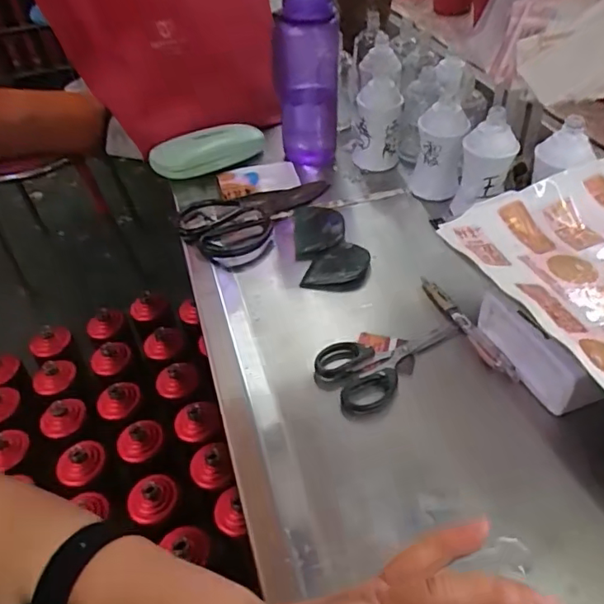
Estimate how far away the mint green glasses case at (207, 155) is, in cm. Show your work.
Edges: (151, 166), (264, 135)
True size parallel to the image plane ≈ 15.1 cm
Size in pixels = √((264 − 151)² + (166 − 135)²) = 117 px
Focal length ≈ 550 px
Distance = focal length × true size / size in pixels = 550 × 15.1 / 117 = 71.0 cm
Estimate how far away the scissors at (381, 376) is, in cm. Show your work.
Edges: (316, 357), (460, 334)
True size parallel to the image plane ≈ 12.4 cm
Size in pixels = √((460 − 316)² + (357 − 334)²) = 146 px
Distance = focal length × true size / size in pixels = 550 × 12.4 / 146 = 46.7 cm
